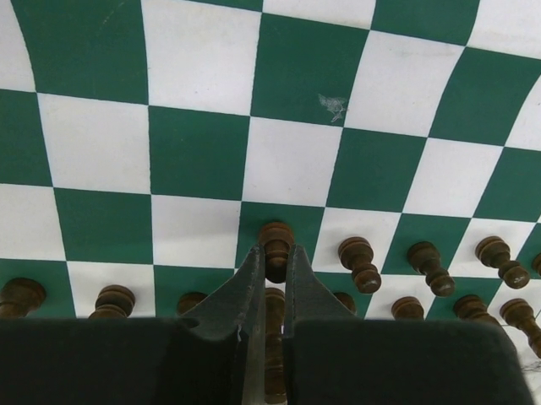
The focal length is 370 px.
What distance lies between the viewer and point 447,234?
174mm

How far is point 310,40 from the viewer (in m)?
0.13

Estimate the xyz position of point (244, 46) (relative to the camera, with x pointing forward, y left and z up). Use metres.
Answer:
(0.128, 0.009, 0.054)

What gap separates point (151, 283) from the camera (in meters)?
0.18

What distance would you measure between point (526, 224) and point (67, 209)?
8.40 inches

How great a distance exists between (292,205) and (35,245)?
0.11 metres

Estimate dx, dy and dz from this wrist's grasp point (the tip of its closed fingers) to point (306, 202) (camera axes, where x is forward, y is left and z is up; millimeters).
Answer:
(12, -12, 20)

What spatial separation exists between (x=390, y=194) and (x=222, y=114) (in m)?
0.08

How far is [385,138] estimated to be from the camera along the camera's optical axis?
14.8cm

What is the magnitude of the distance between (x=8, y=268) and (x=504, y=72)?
0.22 metres

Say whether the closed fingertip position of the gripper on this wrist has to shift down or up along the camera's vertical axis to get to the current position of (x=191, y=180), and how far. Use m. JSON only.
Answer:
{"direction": "up", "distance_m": 0.030}

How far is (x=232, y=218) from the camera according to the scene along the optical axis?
0.16 meters

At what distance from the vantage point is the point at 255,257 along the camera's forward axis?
0.12 m

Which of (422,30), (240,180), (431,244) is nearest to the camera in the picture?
(422,30)

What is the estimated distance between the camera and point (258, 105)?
138mm

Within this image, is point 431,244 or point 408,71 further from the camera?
point 431,244

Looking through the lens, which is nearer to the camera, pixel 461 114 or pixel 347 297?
pixel 461 114

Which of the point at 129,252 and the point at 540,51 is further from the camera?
the point at 129,252

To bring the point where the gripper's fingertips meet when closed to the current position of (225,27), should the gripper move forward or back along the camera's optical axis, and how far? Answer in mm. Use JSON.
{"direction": "back", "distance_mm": 24}

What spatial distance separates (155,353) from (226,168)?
12.0cm

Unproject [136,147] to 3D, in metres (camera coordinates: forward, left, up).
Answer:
(0.144, 0.051, 0.021)

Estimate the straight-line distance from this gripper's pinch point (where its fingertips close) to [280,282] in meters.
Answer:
0.01

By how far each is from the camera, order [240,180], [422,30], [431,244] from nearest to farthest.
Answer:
1. [422,30]
2. [240,180]
3. [431,244]

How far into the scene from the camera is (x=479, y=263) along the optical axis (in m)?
0.18

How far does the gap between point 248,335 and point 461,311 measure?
0.575 feet

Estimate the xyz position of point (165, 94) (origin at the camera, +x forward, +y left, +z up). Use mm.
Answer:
(135, 38, 39)

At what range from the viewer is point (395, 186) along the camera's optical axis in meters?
0.16
